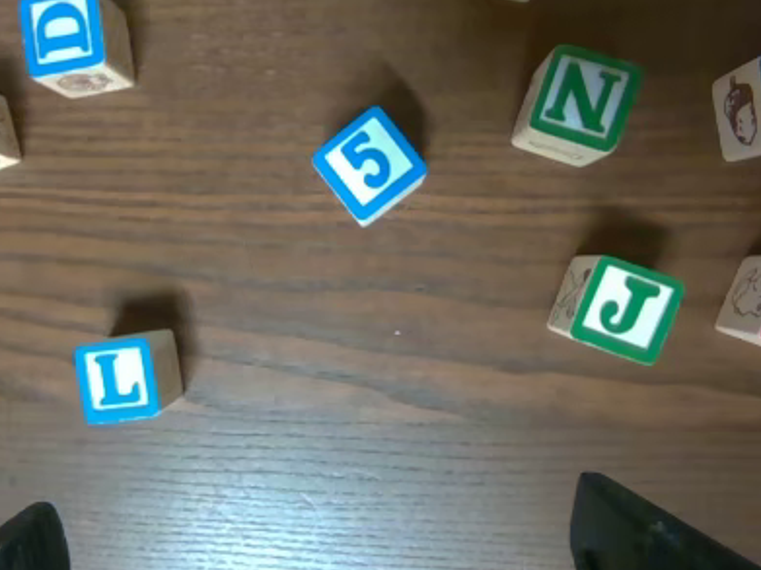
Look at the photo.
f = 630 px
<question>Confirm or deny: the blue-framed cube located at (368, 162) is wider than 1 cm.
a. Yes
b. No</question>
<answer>a. Yes</answer>
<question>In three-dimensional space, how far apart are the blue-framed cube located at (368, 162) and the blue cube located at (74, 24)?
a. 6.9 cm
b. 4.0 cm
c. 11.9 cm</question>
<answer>c. 11.9 cm</answer>
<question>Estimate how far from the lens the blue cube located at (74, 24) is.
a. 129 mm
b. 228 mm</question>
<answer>b. 228 mm</answer>
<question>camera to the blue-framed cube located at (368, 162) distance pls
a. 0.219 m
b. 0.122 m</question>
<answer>a. 0.219 m</answer>
